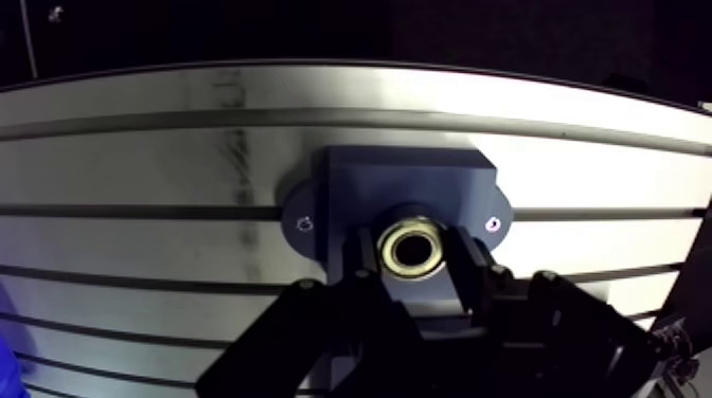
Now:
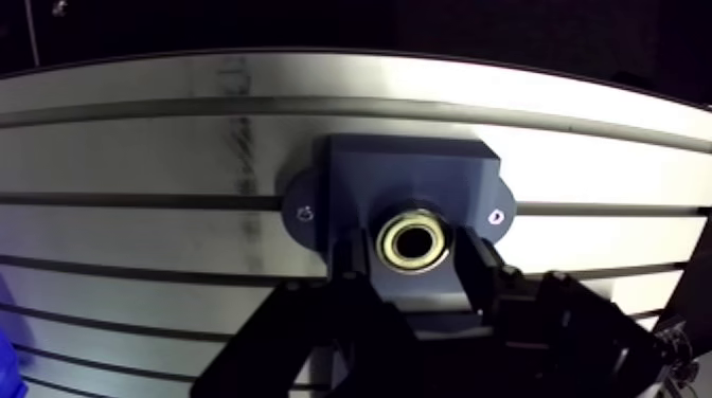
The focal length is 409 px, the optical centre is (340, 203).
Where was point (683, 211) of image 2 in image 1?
[678, 213]
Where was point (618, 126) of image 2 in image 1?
[612, 131]
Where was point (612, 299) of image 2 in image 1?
[608, 301]
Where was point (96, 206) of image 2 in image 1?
[96, 218]
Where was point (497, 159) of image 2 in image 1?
[493, 168]
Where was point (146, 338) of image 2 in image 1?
[147, 346]
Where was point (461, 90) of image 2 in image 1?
[455, 100]
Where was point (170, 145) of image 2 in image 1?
[167, 157]
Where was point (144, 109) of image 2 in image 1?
[141, 122]
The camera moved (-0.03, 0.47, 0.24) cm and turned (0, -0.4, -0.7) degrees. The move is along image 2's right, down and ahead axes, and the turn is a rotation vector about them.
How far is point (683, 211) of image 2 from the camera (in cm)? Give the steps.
Match in image 1: (678, 213)
Lens distortion: too large to triangulate
Estimated depth: about 22.1 cm
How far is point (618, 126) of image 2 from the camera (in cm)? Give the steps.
Match in image 1: (612, 131)
Lens distortion: too large to triangulate
Estimated depth: about 19.2 cm
